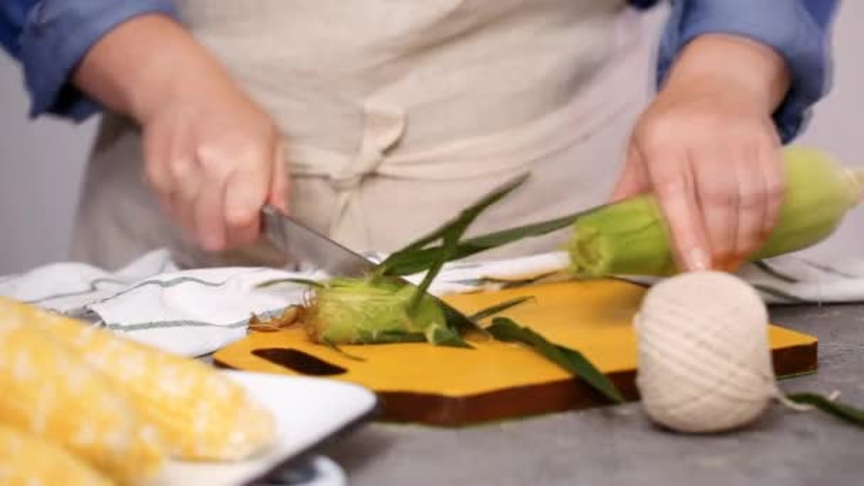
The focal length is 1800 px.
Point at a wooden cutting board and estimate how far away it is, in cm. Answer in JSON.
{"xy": [495, 361], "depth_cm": 110.8}
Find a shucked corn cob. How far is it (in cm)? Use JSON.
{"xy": [171, 394], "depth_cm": 92.4}
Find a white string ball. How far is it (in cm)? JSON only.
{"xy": [704, 353], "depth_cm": 99.0}
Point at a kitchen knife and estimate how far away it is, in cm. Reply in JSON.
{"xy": [330, 253], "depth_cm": 130.5}
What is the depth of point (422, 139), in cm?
155.4
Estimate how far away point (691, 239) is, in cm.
120.3
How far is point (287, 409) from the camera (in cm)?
96.3
